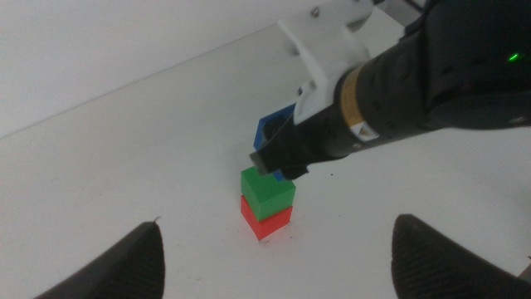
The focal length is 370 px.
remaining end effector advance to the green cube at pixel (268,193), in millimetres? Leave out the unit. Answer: 282
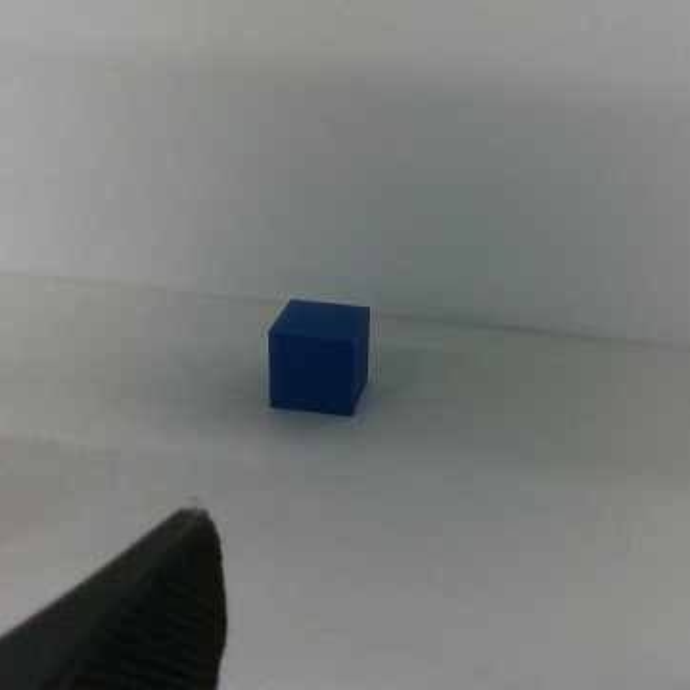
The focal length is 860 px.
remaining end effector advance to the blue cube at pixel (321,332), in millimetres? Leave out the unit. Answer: 372
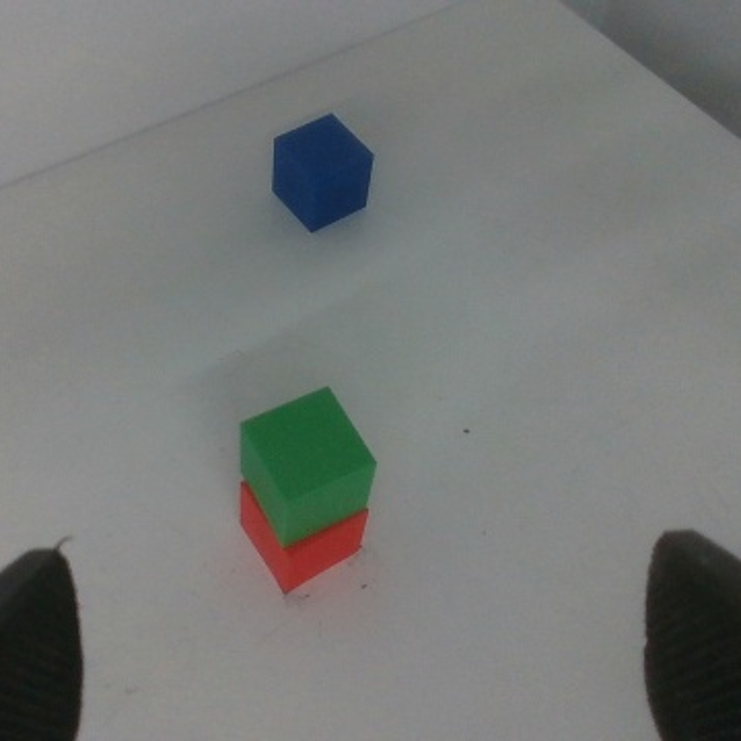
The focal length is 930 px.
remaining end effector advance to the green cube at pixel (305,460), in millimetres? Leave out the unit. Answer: 290
